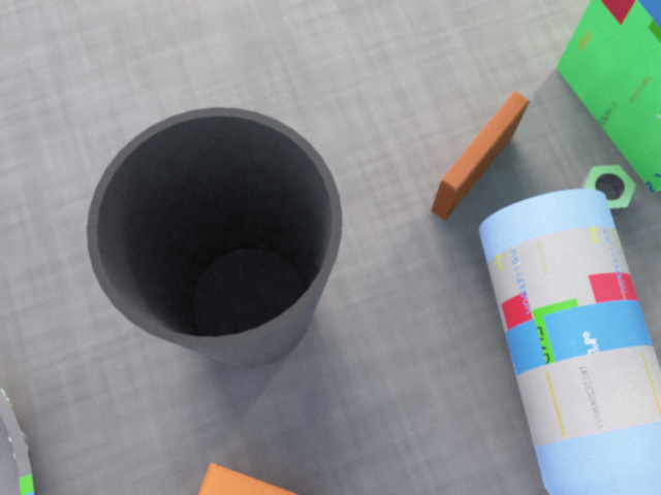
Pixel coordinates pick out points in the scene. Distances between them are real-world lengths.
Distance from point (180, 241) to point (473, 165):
4.6 inches
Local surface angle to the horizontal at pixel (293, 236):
83 degrees
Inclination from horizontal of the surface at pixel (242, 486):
0 degrees
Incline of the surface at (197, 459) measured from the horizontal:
0 degrees
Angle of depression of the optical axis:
72 degrees
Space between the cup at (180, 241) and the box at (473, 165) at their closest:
2.2 inches
